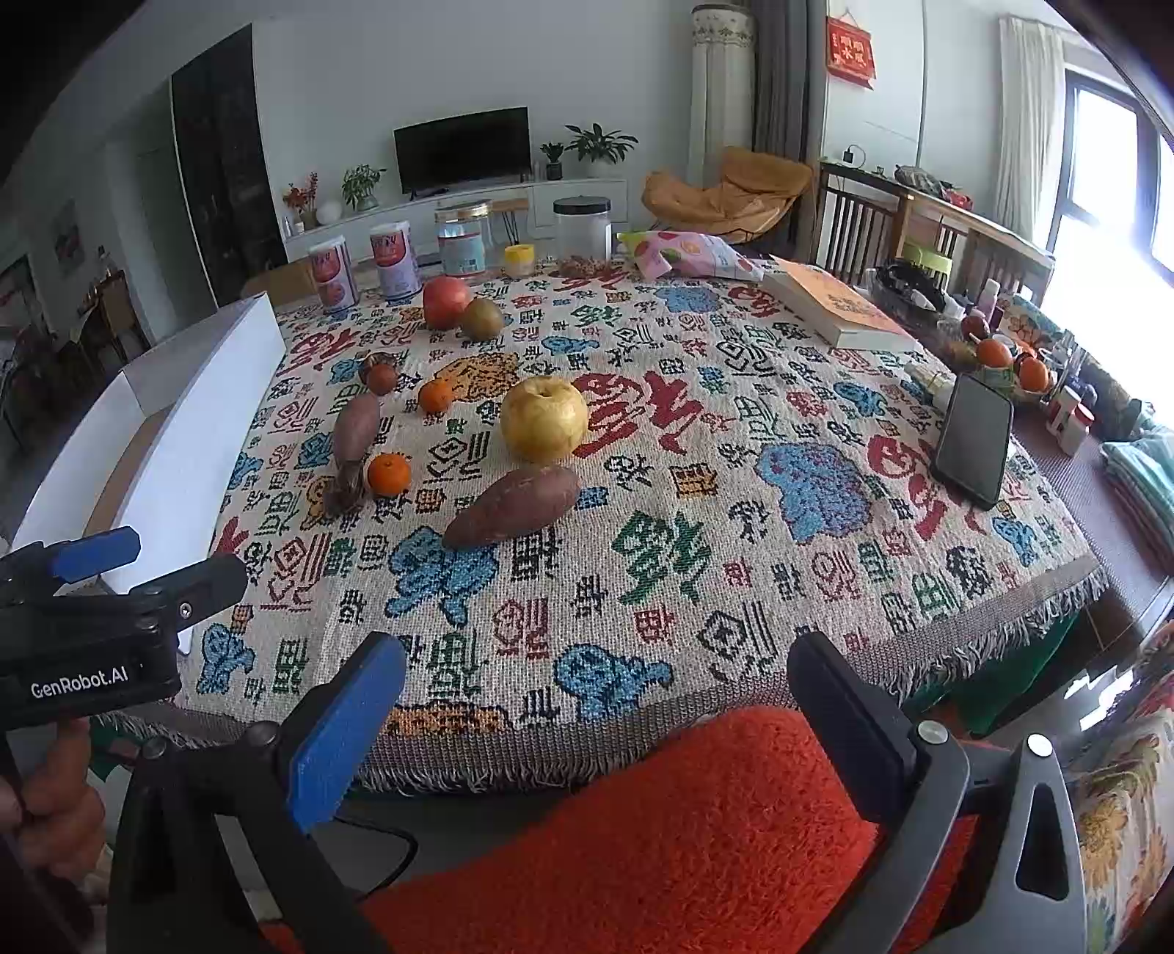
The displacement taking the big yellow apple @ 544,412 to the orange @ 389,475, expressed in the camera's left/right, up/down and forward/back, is 114 millimeters to the left, 41 millimeters down and 5 millimeters forward.
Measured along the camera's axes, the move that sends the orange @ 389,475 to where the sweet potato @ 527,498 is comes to 109 millimeters to the right, 18 millimeters down and 37 millimeters back.
